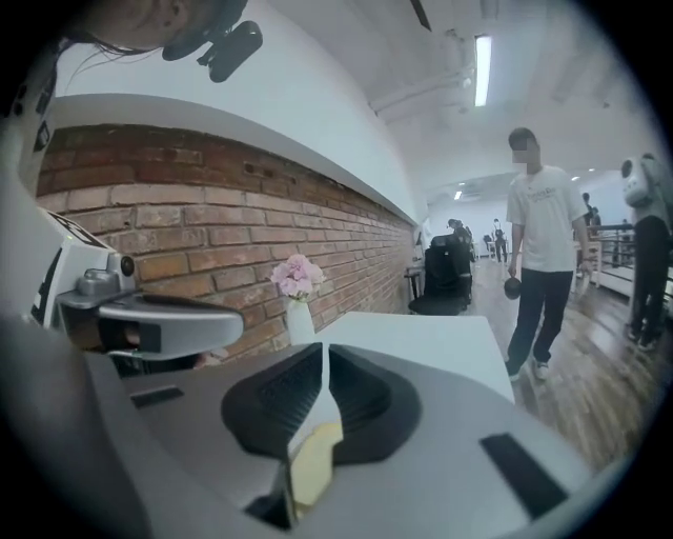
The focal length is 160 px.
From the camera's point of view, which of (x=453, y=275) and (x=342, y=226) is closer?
(x=342, y=226)

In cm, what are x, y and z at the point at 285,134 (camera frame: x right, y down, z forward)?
(-14.5, -40.1, 38.2)

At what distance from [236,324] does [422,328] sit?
1.878 ft

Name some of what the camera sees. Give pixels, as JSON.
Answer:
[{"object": "bread", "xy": [311, 463]}]

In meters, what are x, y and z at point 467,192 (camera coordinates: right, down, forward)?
(3.385, -1.935, 3.112)

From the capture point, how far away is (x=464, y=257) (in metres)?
1.36

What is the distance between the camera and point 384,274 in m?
1.26

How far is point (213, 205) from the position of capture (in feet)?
1.14

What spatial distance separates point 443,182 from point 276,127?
306.3cm

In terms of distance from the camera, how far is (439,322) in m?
0.51

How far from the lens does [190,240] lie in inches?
11.82

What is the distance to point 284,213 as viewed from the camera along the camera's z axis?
1.749 ft

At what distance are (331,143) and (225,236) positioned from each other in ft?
1.86

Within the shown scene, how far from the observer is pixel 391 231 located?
1553mm

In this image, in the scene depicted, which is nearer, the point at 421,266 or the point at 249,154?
the point at 249,154

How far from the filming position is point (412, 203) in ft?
7.20

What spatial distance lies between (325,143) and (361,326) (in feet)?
2.45

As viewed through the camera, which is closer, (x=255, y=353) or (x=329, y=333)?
(x=255, y=353)
